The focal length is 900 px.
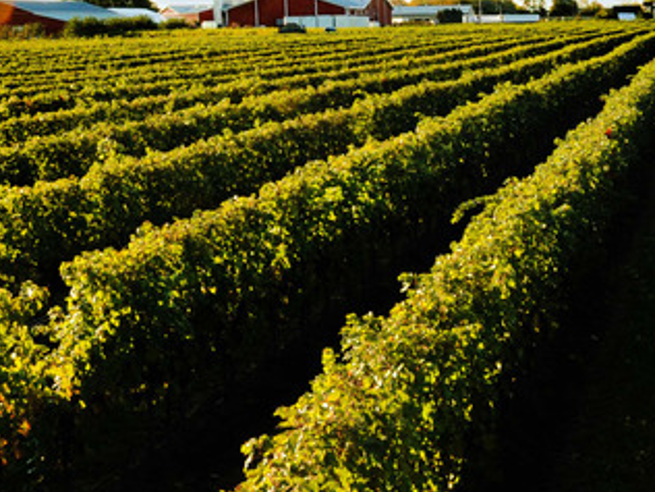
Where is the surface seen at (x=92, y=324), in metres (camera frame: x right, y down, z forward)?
(-2.16, 0.72, 8.18)

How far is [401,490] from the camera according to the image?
5795 millimetres

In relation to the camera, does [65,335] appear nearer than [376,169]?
Yes

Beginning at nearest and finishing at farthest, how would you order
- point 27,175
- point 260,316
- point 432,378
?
point 432,378 → point 260,316 → point 27,175

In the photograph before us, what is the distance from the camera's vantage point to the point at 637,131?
845 inches

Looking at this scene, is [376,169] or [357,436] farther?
[376,169]

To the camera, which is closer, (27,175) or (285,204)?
(285,204)

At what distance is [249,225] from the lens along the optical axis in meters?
10.9

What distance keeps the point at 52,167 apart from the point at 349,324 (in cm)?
1281

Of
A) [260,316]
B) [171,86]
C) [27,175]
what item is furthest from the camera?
[171,86]

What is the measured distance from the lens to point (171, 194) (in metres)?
15.0

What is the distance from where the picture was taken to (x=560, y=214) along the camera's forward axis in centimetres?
1147

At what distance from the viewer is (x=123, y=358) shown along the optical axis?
8.32 m

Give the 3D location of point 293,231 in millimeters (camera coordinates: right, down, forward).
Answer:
(-448, -192, 11632)

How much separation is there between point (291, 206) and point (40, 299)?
431 centimetres

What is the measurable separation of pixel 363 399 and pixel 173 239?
4.22 metres

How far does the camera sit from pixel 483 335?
26.1ft

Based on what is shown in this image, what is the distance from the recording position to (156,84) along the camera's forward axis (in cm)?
3806

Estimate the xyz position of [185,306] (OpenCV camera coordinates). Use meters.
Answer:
(-1.46, 0.61, 9.17)

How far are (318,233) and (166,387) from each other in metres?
3.85

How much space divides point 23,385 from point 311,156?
13.6 m

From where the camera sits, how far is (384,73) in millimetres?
39615

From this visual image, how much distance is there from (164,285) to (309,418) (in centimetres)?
345
